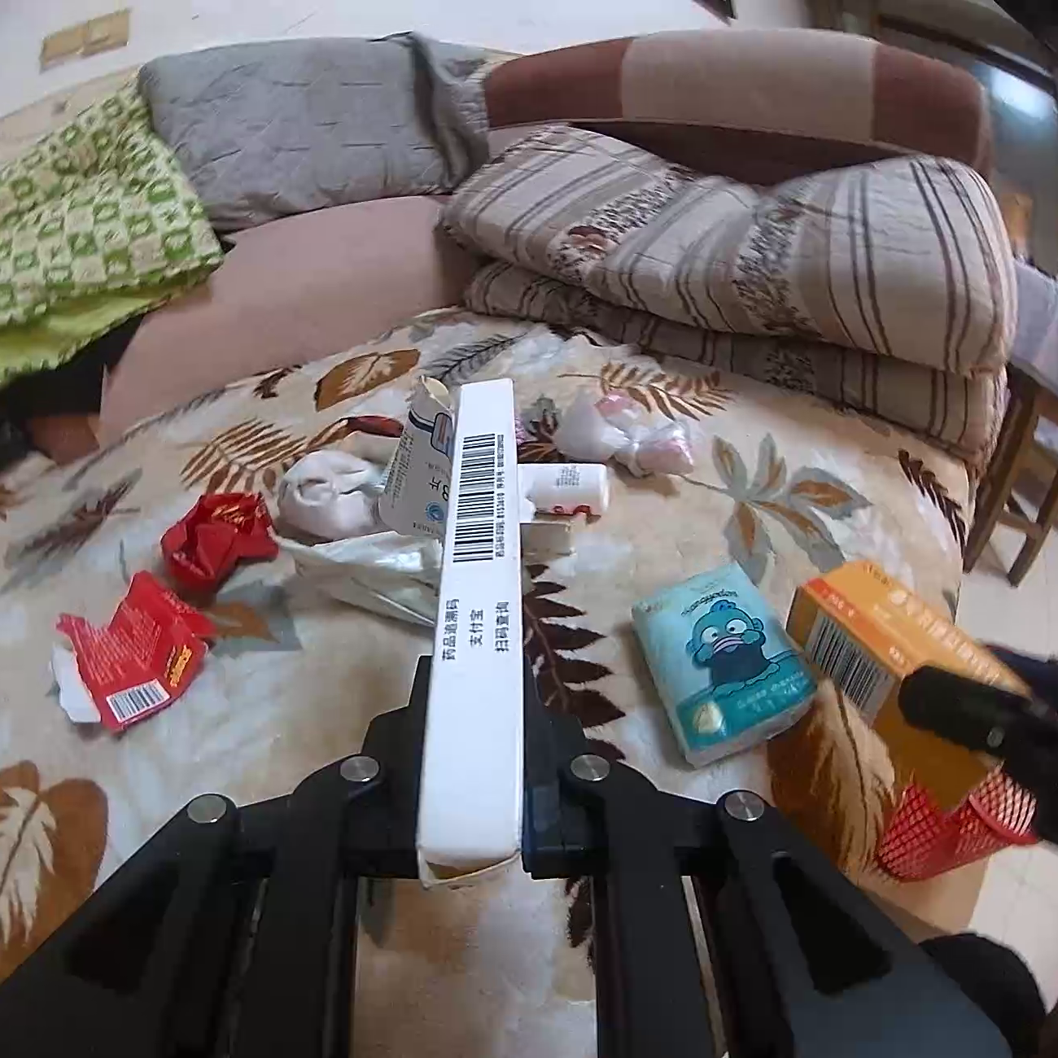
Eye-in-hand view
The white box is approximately 1.5 cm in width.
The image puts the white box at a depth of 8.8 cm.
